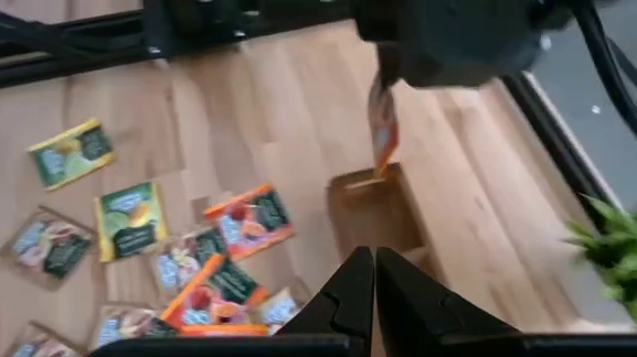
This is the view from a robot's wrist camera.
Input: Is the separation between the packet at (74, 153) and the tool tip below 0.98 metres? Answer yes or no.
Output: Yes.
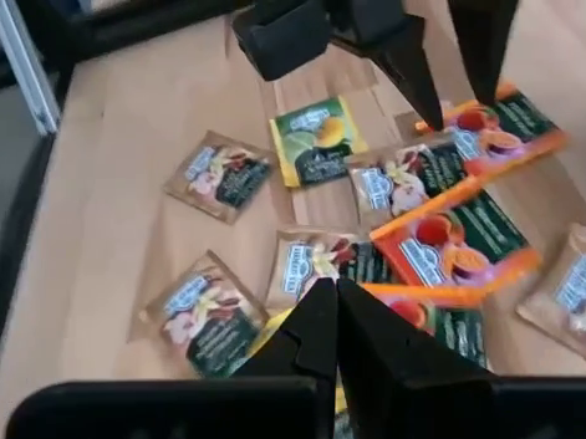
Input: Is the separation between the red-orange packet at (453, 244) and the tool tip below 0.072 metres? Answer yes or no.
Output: No.
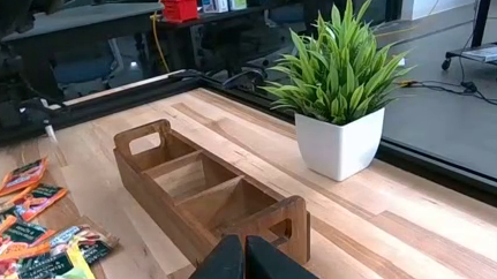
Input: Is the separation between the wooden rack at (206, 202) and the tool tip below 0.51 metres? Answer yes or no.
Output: Yes.
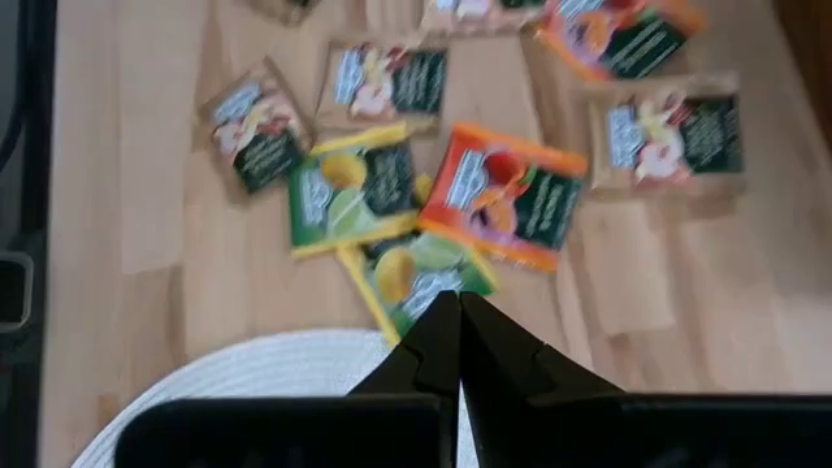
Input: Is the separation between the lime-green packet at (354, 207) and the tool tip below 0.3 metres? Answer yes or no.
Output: Yes.
